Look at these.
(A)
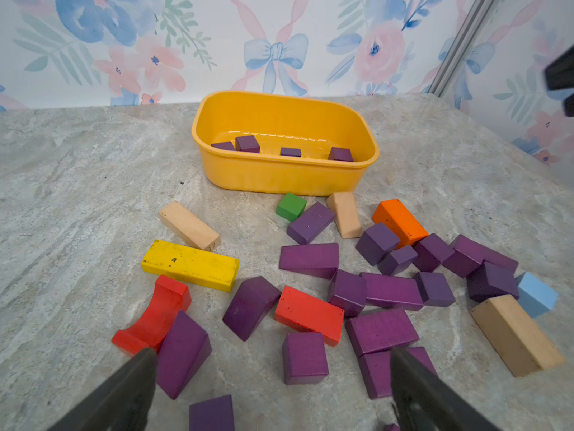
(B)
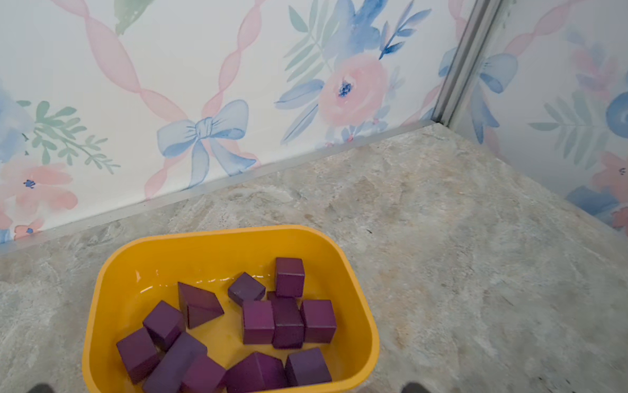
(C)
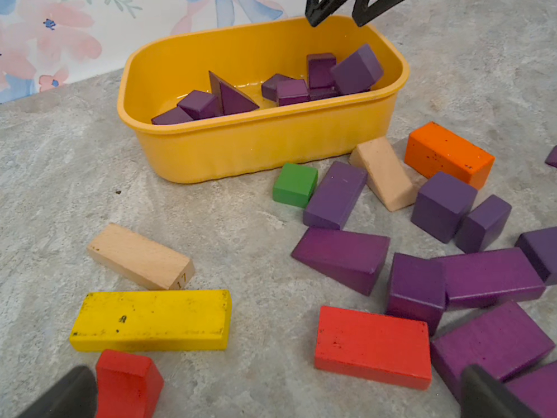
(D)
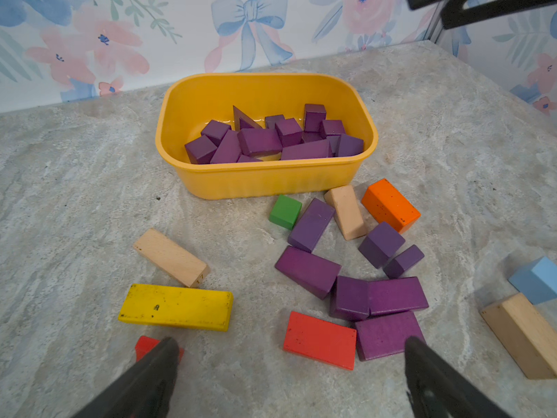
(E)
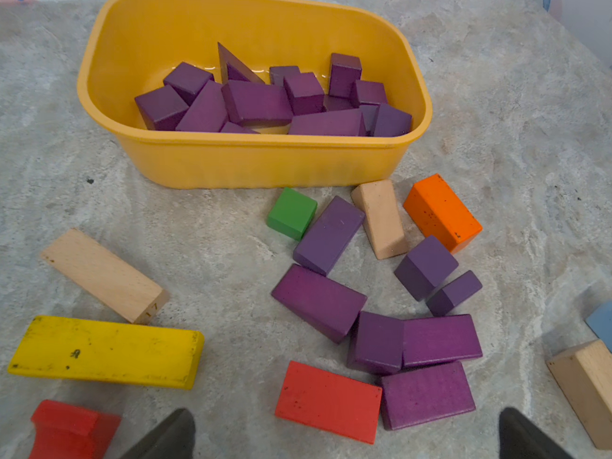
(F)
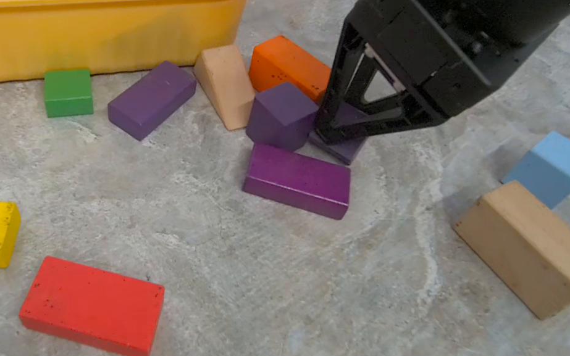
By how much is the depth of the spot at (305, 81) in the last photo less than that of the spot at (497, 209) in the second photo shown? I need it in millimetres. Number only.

295

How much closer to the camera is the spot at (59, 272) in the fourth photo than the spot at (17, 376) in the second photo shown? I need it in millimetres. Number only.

41

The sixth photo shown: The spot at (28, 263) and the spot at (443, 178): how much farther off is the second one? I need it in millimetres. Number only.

116

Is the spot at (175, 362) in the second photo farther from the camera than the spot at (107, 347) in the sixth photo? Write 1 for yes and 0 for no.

1

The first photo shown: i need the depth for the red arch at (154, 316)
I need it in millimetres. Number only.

198

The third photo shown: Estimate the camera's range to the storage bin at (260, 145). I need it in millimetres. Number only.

297

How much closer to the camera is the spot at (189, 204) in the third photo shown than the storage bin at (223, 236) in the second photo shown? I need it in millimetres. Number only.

60

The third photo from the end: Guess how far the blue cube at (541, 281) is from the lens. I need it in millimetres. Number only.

214

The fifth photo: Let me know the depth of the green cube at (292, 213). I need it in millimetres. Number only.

246

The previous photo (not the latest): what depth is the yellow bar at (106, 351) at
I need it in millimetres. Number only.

191

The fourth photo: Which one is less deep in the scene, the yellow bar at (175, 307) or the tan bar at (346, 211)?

yellow bar

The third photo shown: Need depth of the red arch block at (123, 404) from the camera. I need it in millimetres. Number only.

200

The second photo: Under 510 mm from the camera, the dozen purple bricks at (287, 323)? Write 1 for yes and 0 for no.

1

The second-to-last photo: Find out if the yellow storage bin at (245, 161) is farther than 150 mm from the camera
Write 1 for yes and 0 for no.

1

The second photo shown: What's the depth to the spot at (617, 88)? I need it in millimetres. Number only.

607

